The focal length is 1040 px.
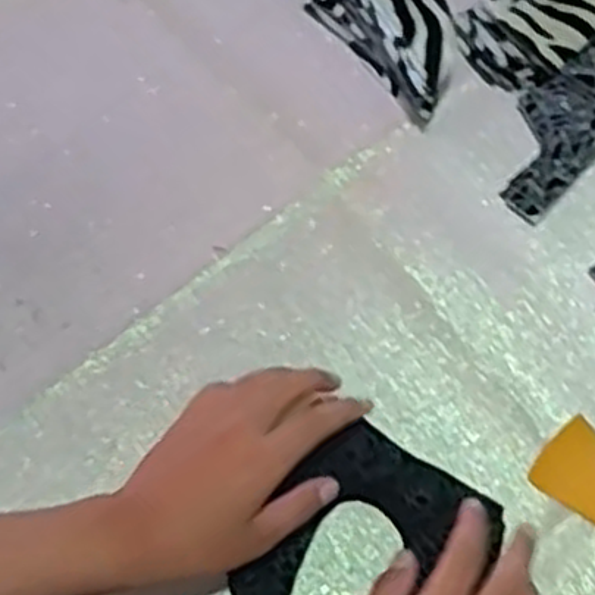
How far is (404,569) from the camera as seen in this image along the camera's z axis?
556mm

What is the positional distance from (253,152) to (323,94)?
0.214 feet

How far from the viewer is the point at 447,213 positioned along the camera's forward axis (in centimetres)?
68.1

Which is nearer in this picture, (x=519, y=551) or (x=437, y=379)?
(x=519, y=551)

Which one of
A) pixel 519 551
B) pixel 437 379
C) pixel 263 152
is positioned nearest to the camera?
pixel 519 551

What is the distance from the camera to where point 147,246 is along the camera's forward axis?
0.682 m

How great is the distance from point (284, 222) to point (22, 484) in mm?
228

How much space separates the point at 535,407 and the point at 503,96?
220 millimetres

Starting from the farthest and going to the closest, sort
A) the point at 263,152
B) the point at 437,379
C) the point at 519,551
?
the point at 263,152 → the point at 437,379 → the point at 519,551

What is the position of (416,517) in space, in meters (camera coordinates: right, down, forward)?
(0.068, 0.125, 0.590)

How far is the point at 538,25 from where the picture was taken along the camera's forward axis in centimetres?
69.1

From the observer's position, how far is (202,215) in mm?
688

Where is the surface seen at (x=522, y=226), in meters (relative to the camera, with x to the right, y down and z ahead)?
(0.148, -0.046, 0.672)

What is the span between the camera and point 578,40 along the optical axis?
2.268 feet

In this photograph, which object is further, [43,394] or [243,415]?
[43,394]

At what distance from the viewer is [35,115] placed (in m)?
0.725

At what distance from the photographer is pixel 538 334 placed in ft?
2.124

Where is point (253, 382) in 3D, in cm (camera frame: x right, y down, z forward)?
(-2.4, 4.6, 56.9)

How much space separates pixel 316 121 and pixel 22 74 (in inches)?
8.29

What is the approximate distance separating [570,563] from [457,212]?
232mm

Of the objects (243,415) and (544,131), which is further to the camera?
(544,131)

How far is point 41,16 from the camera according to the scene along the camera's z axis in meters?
0.753

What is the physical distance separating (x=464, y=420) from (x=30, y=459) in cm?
26.1
